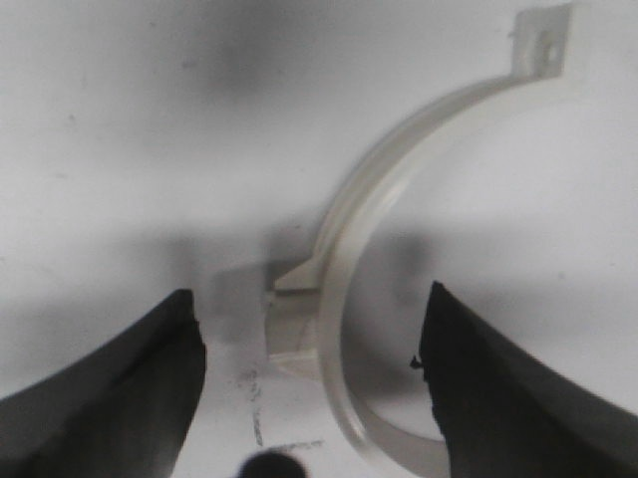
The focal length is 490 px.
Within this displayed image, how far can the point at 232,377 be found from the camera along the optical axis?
0.136m

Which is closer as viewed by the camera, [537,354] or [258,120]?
[258,120]

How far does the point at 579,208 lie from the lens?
14.3 centimetres

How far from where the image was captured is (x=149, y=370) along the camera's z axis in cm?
8.7

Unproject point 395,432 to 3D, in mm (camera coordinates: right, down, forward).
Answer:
(22, 62, 142)

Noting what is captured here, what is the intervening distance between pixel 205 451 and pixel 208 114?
0.311 feet

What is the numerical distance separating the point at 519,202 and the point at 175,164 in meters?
0.094

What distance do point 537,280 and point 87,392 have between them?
0.408 ft

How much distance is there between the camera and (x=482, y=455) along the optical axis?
0.089 m

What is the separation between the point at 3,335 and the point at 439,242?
11.4 centimetres

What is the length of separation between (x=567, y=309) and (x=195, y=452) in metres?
0.119

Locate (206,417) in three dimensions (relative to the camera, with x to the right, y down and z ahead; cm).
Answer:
(-3.2, 5.6, 13.8)

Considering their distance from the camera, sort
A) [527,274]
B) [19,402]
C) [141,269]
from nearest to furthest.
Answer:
[19,402] < [141,269] < [527,274]

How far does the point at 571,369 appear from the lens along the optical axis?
0.159 meters

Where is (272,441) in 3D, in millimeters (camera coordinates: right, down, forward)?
(-14, 66, 144)

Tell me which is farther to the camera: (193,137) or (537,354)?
(537,354)

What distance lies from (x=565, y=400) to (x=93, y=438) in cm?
6.9

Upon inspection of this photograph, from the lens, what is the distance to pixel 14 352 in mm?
122

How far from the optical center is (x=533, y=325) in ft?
0.496

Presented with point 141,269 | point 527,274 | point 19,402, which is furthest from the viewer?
point 527,274

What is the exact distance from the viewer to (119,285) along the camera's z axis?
0.404 ft

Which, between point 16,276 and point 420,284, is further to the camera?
point 420,284

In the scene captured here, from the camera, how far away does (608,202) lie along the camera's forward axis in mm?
145
